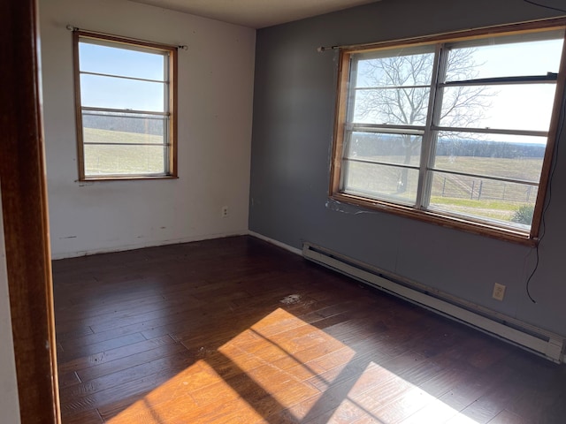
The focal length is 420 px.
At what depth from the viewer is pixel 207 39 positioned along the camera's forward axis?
4.34 metres

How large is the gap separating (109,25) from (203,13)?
2.95ft

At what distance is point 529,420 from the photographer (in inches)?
79.3

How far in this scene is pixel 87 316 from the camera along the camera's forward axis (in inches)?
111

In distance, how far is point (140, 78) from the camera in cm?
405

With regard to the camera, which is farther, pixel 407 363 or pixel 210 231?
pixel 210 231

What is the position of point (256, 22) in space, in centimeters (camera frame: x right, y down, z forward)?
(-27, -196, 435)

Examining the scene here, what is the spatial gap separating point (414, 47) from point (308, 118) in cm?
123

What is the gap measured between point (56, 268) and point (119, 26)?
2.22m

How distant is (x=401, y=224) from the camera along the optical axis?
3404 millimetres

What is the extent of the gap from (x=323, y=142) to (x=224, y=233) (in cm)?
170

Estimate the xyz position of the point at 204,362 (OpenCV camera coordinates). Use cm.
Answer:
(-44, 84, 235)

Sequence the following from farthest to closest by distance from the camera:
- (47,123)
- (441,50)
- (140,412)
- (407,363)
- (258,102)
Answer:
(258,102) → (47,123) → (441,50) → (407,363) → (140,412)

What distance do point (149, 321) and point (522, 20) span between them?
303 centimetres

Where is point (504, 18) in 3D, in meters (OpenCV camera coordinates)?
(1.40, -1.23, 2.67)

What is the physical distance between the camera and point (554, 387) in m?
2.29

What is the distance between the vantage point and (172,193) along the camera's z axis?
4.45m

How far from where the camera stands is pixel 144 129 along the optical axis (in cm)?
418

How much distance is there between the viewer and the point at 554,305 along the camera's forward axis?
101 inches

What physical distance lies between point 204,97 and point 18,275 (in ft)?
13.6

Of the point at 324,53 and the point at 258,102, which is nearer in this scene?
the point at 324,53

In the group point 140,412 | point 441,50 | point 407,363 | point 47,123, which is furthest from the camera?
point 47,123

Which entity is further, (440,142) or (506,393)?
(440,142)
